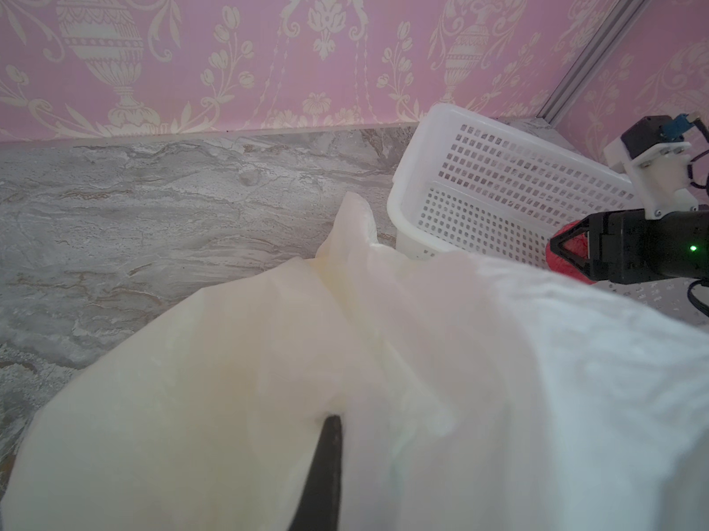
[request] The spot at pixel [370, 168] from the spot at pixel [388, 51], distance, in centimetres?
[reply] approx 18.5 cm
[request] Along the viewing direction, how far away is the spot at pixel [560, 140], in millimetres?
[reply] I'd estimate 680 mm.
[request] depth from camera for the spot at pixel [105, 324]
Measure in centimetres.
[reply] Close to 27.6 cm.
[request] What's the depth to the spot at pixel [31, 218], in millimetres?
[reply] Looks like 317 mm.
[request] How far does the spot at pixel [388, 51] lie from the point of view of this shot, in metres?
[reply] Roughly 0.491 m from the viewpoint.
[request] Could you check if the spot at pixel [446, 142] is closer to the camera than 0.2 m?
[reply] Nope
